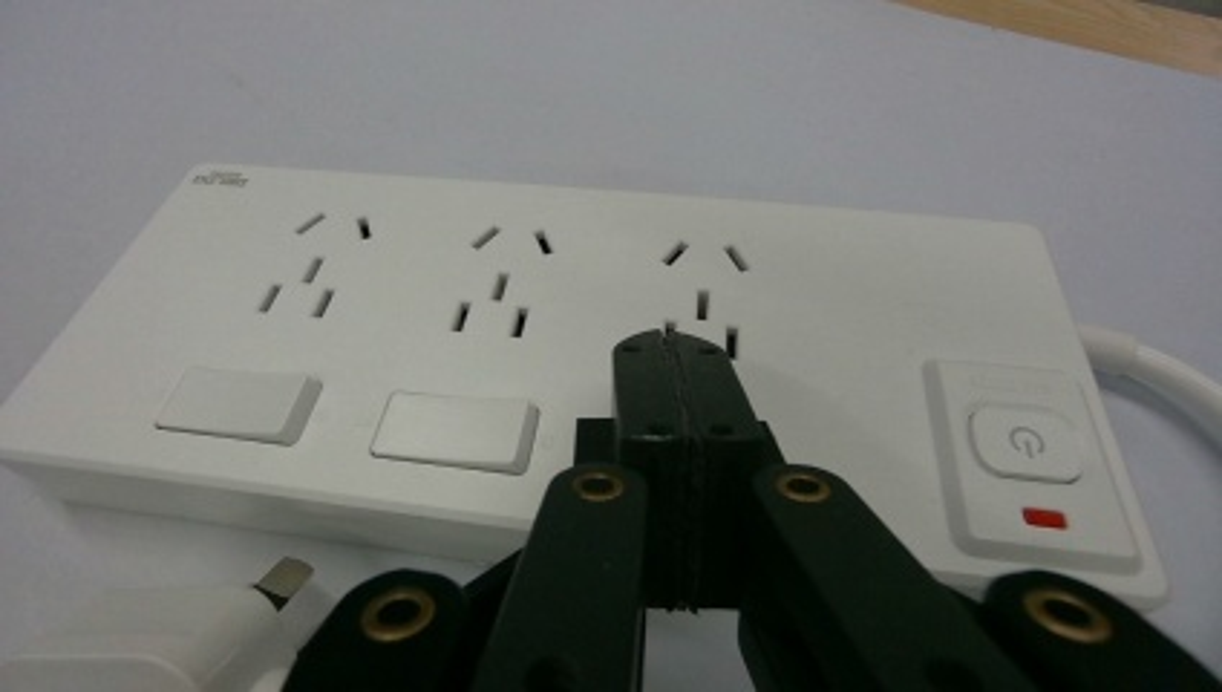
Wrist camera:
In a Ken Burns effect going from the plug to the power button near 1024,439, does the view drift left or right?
Right.
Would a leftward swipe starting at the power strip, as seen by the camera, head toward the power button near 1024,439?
No.
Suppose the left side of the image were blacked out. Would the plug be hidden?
Yes.
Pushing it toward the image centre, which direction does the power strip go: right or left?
Right.
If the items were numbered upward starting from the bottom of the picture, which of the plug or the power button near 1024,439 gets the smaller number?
The plug.
